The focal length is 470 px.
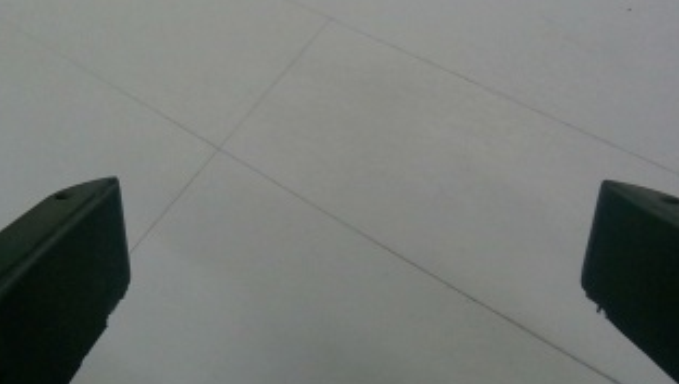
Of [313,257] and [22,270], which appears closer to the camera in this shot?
[22,270]

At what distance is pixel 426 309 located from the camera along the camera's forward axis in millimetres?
182

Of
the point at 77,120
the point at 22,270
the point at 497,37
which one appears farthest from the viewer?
the point at 497,37

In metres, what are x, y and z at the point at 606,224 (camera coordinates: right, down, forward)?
(0.050, 0.006, 0.092)

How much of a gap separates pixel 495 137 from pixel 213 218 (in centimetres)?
12.8

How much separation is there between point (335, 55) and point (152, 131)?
95mm

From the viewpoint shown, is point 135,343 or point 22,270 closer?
point 22,270

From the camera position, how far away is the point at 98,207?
0.266 ft

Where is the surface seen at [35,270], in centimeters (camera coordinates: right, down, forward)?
(-4.3, 1.1, 6.4)

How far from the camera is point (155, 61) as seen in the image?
0.757 feet

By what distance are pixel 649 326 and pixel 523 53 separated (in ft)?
0.586

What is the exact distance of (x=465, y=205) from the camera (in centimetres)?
19.9

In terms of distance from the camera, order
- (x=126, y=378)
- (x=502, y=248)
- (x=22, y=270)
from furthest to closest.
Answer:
(x=502, y=248) > (x=126, y=378) > (x=22, y=270)

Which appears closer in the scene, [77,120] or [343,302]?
[343,302]

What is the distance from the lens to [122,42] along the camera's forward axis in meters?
0.236

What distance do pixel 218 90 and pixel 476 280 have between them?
0.144m

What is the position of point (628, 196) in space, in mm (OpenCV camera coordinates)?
(51, 1, 87)

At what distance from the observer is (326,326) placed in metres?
0.178

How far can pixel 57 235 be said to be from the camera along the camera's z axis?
6.9 cm

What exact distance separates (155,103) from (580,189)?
194 millimetres

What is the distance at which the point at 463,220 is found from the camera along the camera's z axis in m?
0.197

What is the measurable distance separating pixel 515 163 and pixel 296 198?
3.76 inches

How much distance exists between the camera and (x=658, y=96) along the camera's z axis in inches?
8.79
